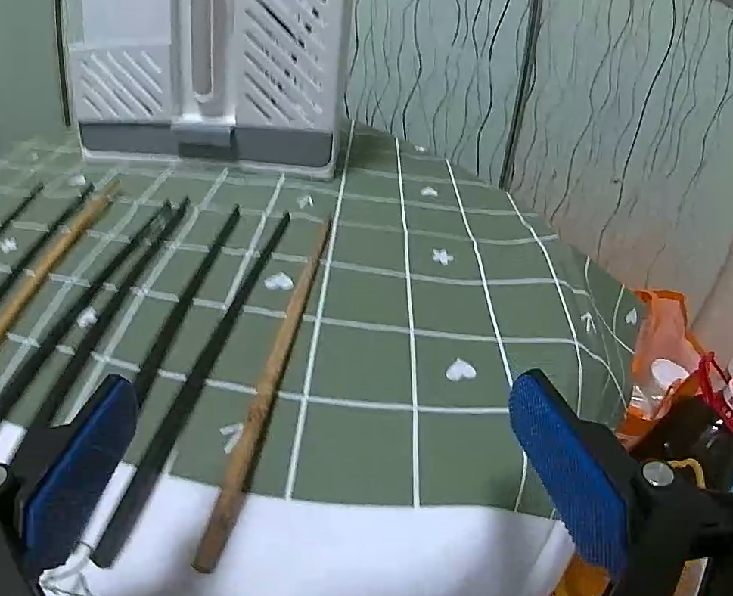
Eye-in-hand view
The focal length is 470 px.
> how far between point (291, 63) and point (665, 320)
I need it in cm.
The straight-line distance between point (291, 63) and point (665, 320) is 62.2 cm.
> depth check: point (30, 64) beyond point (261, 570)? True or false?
true
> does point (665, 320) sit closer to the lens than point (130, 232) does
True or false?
false
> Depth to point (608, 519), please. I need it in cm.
The z-distance from the camera to point (608, 519) is 6.9 cm.
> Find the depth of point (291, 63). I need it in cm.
The depth at point (291, 63) is 30.8 cm.
